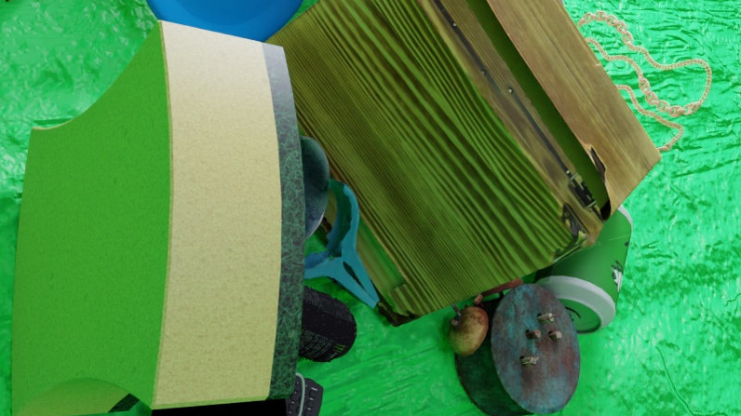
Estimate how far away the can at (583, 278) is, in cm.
91.0
